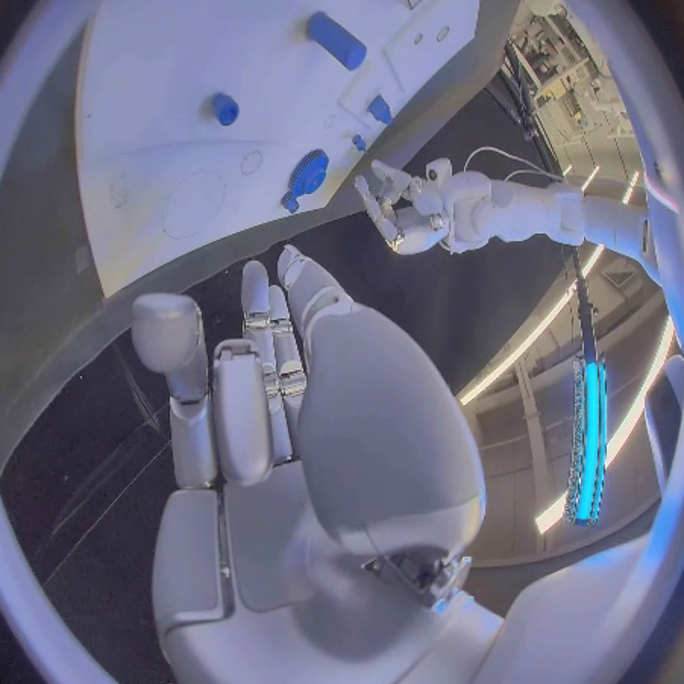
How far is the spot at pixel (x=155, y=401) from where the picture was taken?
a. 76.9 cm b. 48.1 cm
b

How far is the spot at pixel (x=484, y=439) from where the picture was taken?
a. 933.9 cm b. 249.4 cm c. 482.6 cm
b

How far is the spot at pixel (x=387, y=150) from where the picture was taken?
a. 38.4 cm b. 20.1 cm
a

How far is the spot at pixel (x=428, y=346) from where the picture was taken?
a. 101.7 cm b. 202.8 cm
a

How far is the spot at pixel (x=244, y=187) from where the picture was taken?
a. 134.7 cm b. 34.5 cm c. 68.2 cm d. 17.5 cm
d

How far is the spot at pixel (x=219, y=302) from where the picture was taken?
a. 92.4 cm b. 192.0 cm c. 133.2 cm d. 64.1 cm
d

